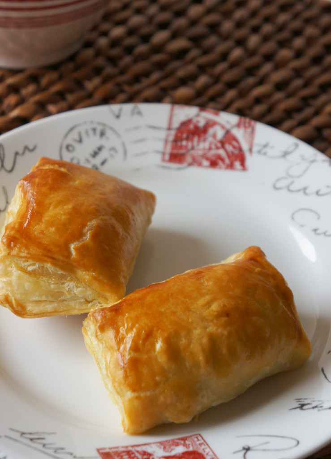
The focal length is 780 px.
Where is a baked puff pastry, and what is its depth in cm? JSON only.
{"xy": [196, 340], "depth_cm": 31.8}
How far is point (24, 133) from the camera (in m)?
0.416
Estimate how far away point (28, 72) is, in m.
0.463
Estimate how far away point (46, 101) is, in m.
0.452
